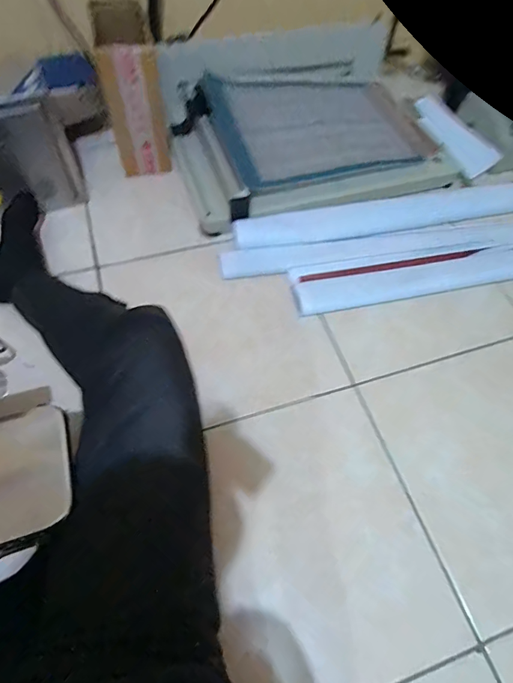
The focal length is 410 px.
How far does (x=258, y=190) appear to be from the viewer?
0.89 m

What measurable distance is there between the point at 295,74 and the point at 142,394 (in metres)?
1.10

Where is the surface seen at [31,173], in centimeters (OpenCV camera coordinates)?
(-46.4, -34.8, 84.1)

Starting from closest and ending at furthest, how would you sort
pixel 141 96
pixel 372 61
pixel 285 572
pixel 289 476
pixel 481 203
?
pixel 285 572 < pixel 289 476 < pixel 141 96 < pixel 481 203 < pixel 372 61

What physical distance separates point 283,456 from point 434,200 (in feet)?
2.42

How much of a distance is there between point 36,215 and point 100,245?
0.527ft

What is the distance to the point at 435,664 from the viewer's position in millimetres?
543

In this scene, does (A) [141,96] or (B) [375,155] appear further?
(B) [375,155]

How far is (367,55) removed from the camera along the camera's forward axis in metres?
1.17

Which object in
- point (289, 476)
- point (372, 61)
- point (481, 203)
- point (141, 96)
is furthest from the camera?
point (372, 61)

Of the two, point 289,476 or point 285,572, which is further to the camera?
point 289,476

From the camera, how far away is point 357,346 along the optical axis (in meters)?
0.78

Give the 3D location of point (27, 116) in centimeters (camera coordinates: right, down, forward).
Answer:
(-43.2, -42.5, 76.9)

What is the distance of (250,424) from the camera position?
694 millimetres

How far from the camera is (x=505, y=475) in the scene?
26.08 inches

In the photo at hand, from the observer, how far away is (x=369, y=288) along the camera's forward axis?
833 mm

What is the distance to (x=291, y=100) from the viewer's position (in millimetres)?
1030

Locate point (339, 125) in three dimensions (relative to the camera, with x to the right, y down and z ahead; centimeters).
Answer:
(21.1, -55.1, 103.9)

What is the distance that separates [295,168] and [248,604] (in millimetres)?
854

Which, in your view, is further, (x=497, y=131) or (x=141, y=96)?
(x=497, y=131)

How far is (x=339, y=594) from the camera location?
1.902 feet

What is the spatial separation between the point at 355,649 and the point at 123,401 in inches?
17.86

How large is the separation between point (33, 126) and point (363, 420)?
0.83 metres
